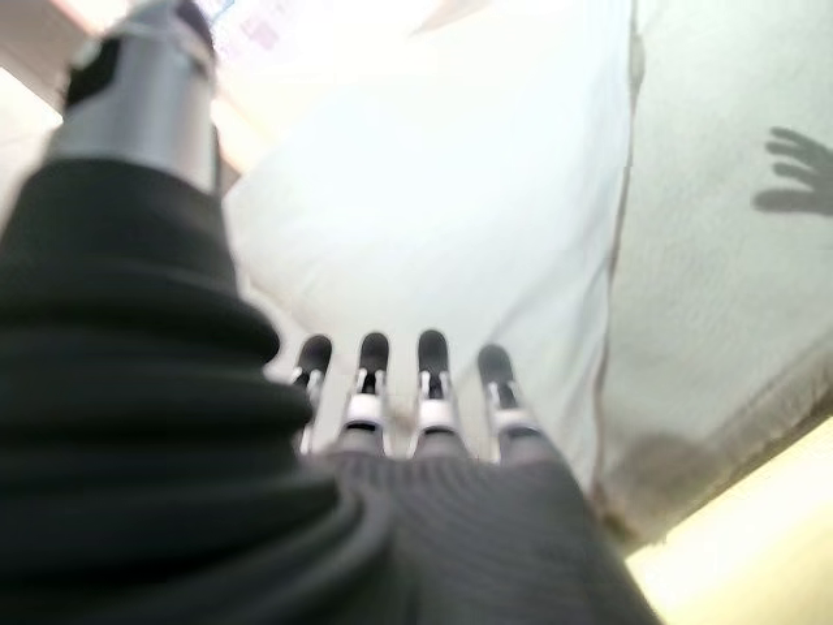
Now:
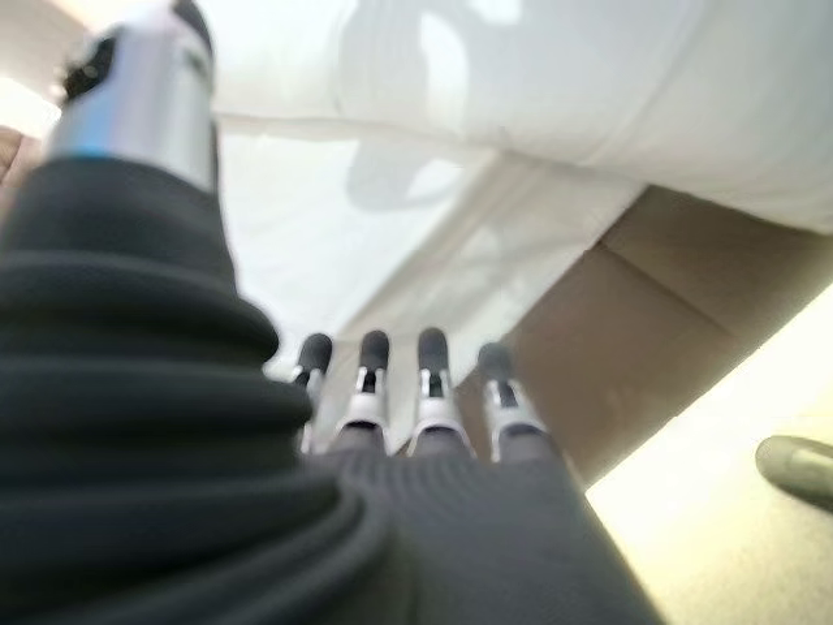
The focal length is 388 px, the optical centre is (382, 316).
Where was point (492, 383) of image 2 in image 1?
on the gripper
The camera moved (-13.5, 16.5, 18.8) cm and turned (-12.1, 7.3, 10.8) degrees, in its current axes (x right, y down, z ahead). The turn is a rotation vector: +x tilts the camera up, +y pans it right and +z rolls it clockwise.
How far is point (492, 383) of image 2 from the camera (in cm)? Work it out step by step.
Same point in image 1: it moves with the camera, so can't triangulate
Estimated depth: about 14.1 cm
